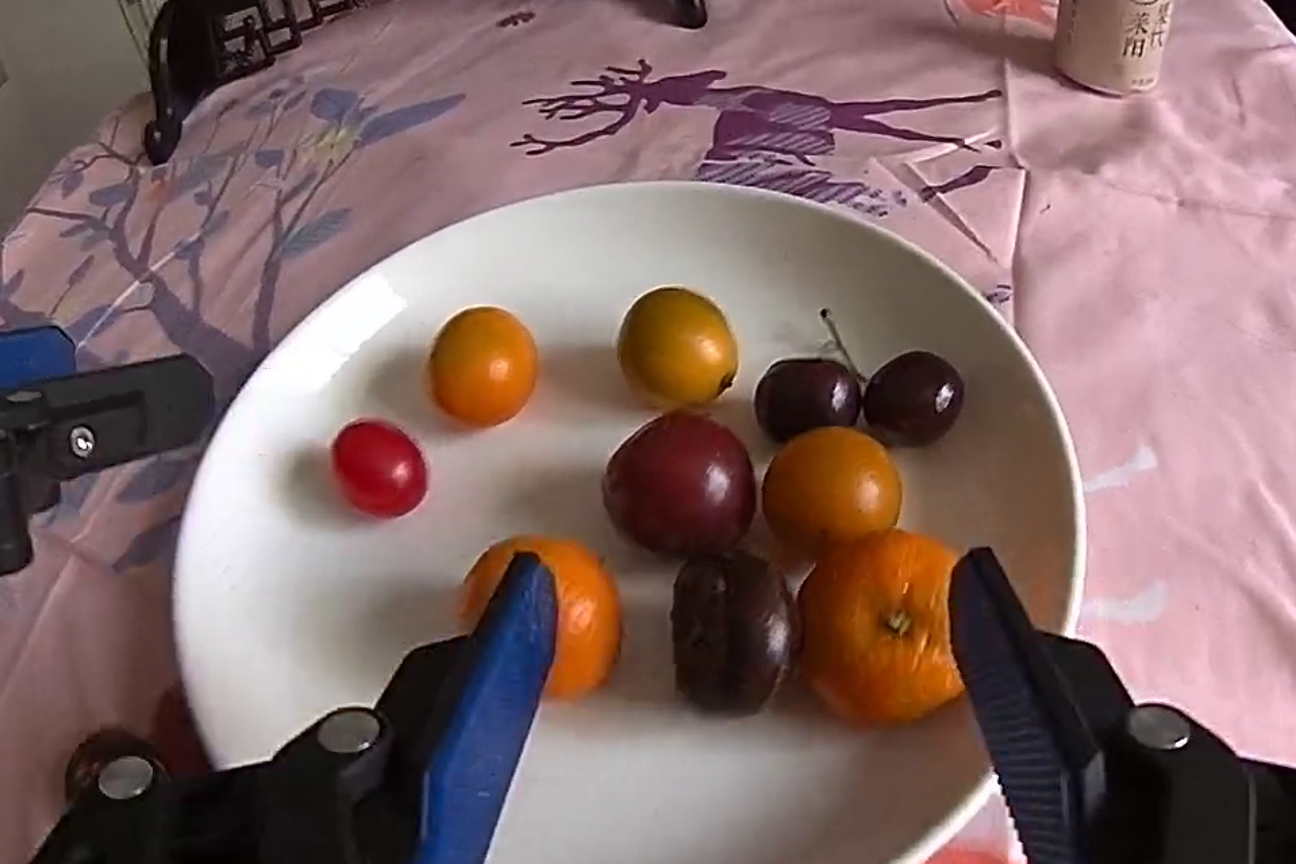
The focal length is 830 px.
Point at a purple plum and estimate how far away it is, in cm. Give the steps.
Position in the image: (680, 486)
Edges: (603, 502), (753, 468)
Size in pixels = √((753 - 603)² + (502 - 468)²) = 154 px
Real size ≈ 4.0 cm
Depth = focal length · real size / size in pixels = 830 · 4.0 / 154 = 21.6 cm
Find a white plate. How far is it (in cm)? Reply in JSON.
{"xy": [637, 828], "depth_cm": 17.2}
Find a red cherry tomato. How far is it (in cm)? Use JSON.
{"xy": [380, 469], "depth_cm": 22.1}
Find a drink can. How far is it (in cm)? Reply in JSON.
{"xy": [1119, 6], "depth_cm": 37.7}
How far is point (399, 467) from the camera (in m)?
0.223
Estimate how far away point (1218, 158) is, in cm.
35.4
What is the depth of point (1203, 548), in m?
0.219
